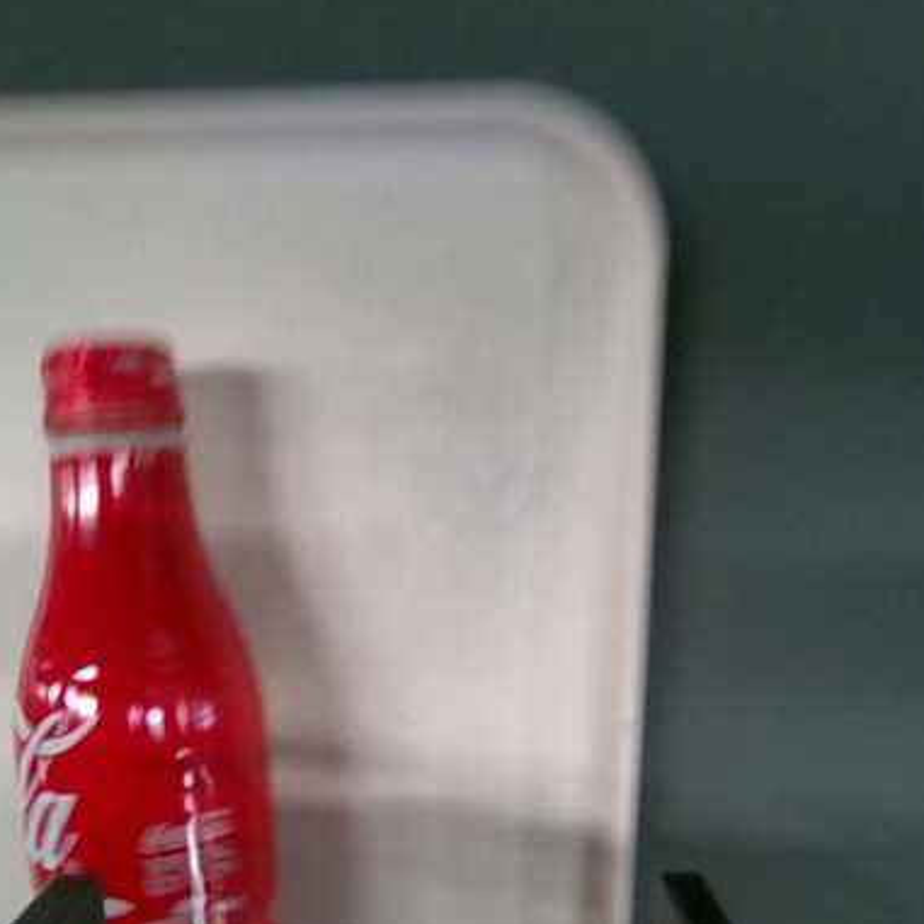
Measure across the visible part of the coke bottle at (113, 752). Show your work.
Real size: about 5.1 cm
Endpoints: (15, 762), (266, 738)
Size in pixels = sqrt((266 - 15)^2 + (762 - 738)^2) = 252 px
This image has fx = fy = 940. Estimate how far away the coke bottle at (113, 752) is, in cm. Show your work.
Depth = focal length * real size / size in pixels = 940 * 5.1 / 252 = 19.0 cm
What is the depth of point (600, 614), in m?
0.225
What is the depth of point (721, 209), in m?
0.215
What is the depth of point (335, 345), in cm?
22.8
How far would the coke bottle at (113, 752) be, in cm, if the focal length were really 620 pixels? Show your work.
Depth = focal length * real size / size in pixels = 620 * 5.1 / 252 = 12.5 cm
